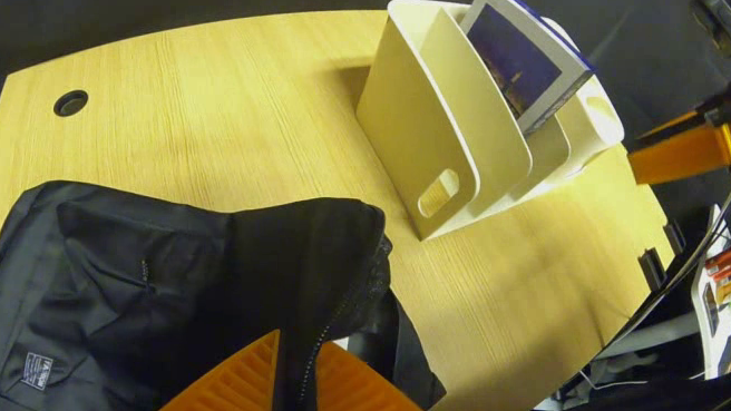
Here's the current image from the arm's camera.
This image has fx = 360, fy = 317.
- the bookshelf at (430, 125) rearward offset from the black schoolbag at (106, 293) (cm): 10
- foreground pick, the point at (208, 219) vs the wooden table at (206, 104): point at (208, 219)
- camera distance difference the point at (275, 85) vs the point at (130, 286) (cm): 21
